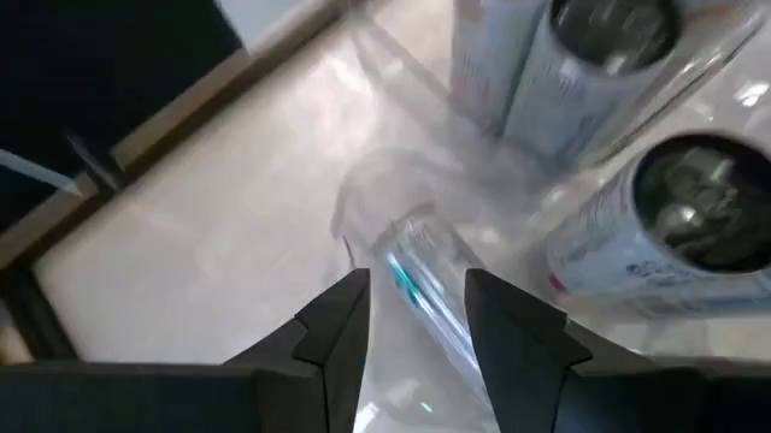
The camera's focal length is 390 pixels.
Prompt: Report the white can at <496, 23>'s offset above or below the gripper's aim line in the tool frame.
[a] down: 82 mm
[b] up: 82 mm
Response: [b]

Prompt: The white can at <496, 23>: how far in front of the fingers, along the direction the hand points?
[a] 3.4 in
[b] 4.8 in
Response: [b]

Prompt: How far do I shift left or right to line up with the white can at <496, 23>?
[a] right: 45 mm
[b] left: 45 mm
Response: [a]

